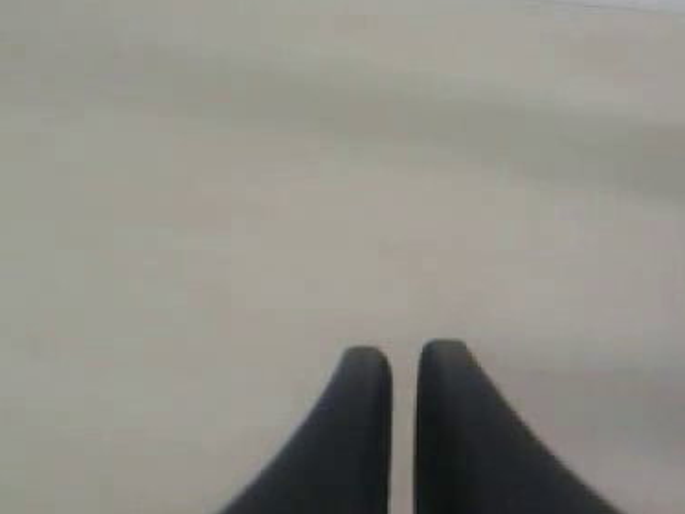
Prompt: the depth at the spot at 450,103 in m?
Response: Roughly 0.498 meters.

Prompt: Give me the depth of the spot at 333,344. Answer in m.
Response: Somewhere near 0.347 meters.

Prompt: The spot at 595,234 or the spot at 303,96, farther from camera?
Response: The spot at 303,96 is farther.

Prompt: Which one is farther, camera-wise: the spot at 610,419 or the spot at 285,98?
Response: It would be the spot at 285,98.

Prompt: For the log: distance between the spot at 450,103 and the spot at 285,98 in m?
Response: 0.092 meters or so.

